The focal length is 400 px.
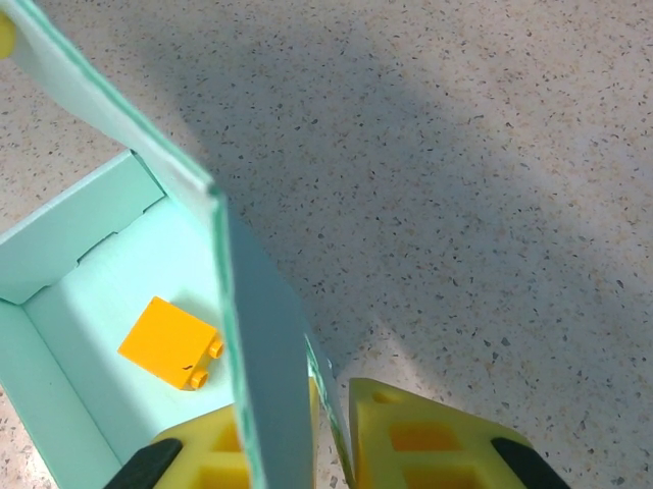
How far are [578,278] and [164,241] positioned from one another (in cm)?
22.6

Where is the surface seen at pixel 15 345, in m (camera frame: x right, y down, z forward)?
(-0.149, 0.047, 0.189)

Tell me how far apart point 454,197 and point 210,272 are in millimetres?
144

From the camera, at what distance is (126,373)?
201mm

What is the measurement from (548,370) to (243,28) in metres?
0.296

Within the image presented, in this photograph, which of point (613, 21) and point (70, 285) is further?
point (613, 21)

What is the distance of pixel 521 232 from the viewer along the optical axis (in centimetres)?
21.9

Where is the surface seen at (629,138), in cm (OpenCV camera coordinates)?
(18.1, -6.7, 23.7)

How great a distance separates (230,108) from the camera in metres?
0.264

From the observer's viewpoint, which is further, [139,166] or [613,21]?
[613,21]

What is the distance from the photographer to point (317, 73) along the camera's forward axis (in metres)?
0.270

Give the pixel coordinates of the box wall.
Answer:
[261,336]

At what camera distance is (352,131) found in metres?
0.251

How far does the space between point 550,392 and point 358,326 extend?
96mm

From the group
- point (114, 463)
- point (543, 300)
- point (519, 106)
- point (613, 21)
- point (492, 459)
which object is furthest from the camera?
point (613, 21)

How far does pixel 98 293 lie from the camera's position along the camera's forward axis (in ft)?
0.716

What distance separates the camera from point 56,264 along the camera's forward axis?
21.3 centimetres

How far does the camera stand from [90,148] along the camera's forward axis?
0.848 ft
